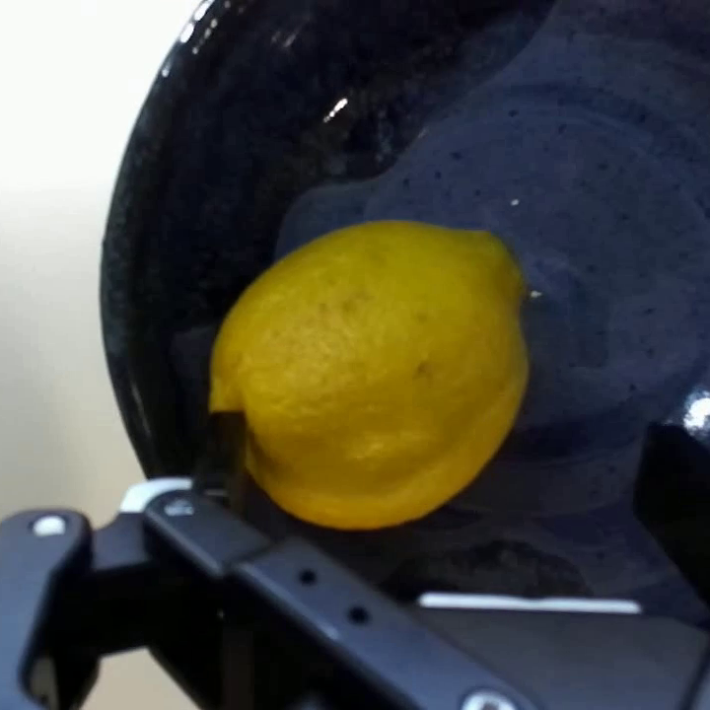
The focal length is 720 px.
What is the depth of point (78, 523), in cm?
10.8
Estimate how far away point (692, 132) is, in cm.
17.6
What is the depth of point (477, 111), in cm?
18.6
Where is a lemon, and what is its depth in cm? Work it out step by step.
Position in the image: (372, 351)
Endpoints: (369, 223), (369, 528)
Size in pixels = 528 - 223 = 305 px
True size: about 6.7 cm
Depth = focal length * true size / size in pixels = 720 * 6.7 / 305 = 15.8 cm
